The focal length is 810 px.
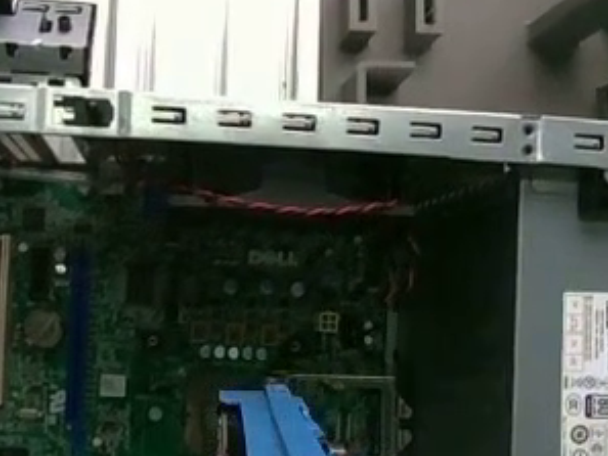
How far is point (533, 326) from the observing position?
30.3cm

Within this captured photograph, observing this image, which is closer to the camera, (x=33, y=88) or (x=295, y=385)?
(x=33, y=88)

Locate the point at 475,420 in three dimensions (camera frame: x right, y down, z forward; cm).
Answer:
(7.0, 7.9, 33.3)

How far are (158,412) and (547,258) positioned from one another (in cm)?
21.1

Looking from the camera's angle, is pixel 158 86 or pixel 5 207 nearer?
pixel 5 207

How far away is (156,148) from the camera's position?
28.2 centimetres

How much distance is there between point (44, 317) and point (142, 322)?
1.97 inches

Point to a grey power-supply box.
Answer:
(606, 391)

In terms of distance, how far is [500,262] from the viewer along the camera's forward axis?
1.043 ft

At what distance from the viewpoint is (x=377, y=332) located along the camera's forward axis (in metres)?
0.434

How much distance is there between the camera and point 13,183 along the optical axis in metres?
0.409

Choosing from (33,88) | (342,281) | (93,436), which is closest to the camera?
(33,88)

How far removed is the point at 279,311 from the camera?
1.399ft

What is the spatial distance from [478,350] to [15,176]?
233 mm

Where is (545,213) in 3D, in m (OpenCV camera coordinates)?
(0.088, -0.005, 0.307)

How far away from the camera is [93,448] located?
403 millimetres

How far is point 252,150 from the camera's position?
11.03 inches

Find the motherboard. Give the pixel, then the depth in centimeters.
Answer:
[136,350], 41.2 centimeters

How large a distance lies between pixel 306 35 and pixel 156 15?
3.31 inches
